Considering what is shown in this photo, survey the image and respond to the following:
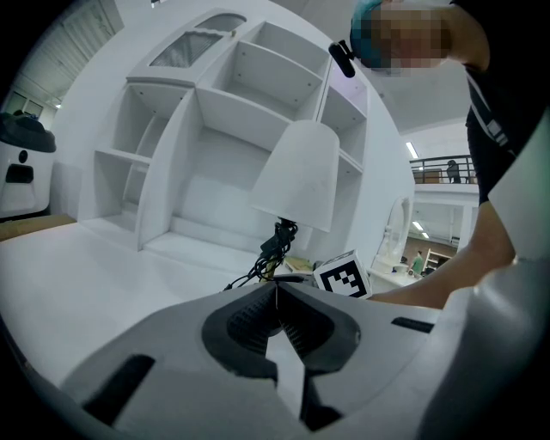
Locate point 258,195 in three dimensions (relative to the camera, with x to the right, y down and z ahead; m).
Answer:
(-0.024, -0.032, 0.173)

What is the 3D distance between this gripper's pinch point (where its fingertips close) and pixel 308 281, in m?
0.13

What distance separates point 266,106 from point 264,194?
65.6cm

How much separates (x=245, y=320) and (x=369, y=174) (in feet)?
3.67

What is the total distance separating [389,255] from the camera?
1038 mm

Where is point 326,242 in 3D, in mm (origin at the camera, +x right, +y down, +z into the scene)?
(241, 114, 594)

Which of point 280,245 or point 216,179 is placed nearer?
point 280,245

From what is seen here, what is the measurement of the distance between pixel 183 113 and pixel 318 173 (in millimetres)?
414

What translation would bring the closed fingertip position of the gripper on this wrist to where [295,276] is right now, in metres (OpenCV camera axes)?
(0.031, 0.063, 0.139)

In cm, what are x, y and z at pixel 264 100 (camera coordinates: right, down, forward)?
(-5.8, -61.0, 52.7)

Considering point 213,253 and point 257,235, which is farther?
point 257,235

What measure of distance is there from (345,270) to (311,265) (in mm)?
499

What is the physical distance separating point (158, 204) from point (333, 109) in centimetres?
84.6

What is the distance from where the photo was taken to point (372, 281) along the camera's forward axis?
3.013 feet

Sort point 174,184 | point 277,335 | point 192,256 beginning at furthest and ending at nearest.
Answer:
1. point 174,184
2. point 192,256
3. point 277,335

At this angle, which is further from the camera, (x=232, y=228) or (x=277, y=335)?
(x=232, y=228)

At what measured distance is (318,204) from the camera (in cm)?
16.7

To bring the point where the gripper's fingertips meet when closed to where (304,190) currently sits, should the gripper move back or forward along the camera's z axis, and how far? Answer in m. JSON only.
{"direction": "forward", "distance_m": 0.053}

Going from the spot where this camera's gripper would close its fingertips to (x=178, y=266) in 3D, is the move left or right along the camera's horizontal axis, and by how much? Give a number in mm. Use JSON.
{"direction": "left", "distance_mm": 268}

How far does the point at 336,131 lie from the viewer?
65.0 cm

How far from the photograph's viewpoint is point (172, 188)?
394mm

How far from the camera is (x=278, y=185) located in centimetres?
16.5

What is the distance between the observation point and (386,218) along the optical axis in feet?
3.32

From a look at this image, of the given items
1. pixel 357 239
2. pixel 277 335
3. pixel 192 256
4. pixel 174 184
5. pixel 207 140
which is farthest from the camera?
pixel 357 239

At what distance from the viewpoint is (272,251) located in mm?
209

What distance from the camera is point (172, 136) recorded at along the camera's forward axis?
271 millimetres

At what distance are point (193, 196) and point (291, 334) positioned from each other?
0.59 metres
